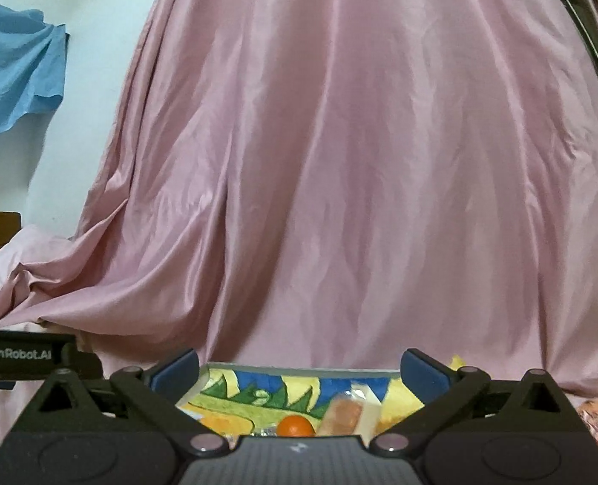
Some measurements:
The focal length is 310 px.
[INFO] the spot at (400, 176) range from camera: 46.0 centimetres.
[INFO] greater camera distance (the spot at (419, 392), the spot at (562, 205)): The spot at (562, 205).
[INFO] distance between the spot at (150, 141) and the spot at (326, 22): 45.9 centimetres.
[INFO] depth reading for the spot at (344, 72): 56.5 centimetres.
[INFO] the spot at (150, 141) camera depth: 52.8 centimetres.
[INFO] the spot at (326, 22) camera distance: 58.4 centimetres.
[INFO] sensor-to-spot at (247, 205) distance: 47.6 centimetres.
